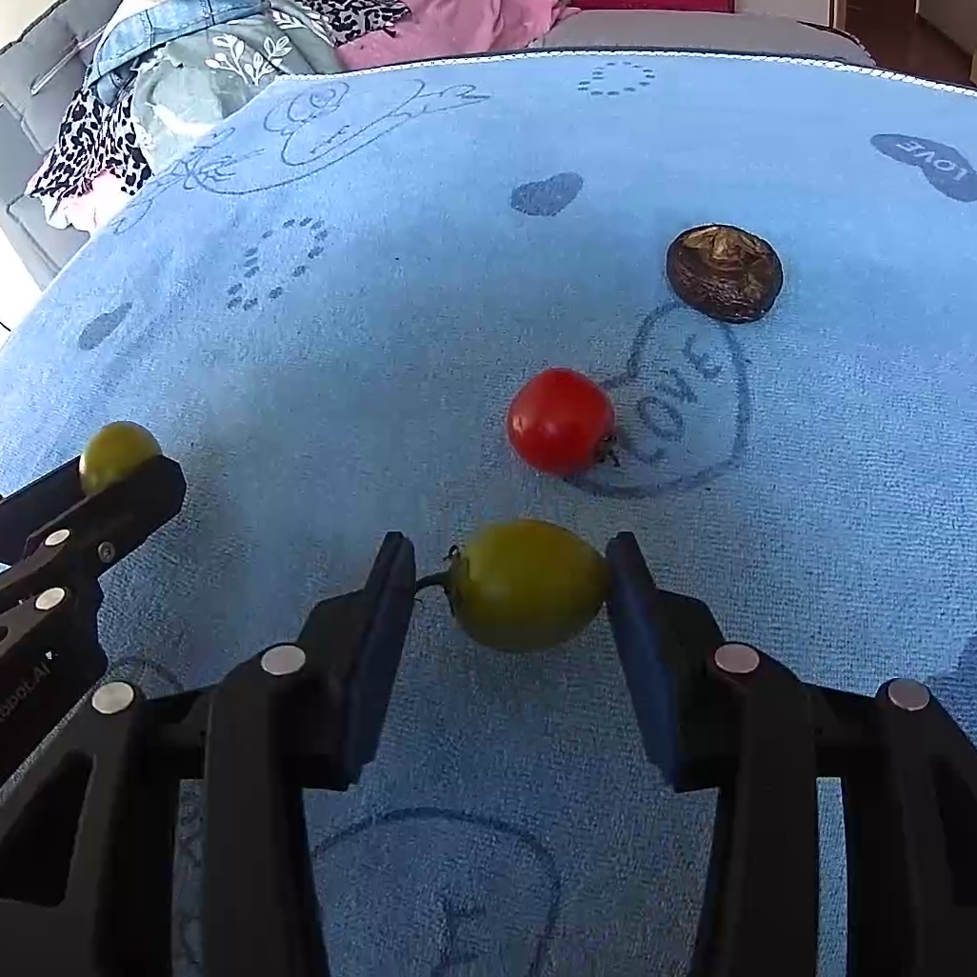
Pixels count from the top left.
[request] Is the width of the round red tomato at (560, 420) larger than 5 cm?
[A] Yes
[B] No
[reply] [B]
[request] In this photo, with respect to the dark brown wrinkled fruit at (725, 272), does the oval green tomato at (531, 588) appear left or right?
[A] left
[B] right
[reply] [A]
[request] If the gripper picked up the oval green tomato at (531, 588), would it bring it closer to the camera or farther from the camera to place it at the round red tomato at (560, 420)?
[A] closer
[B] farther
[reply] [B]
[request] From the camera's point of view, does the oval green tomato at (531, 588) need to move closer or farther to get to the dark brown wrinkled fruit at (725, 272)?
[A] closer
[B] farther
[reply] [B]
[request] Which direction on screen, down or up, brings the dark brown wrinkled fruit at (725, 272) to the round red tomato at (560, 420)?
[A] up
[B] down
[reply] [B]
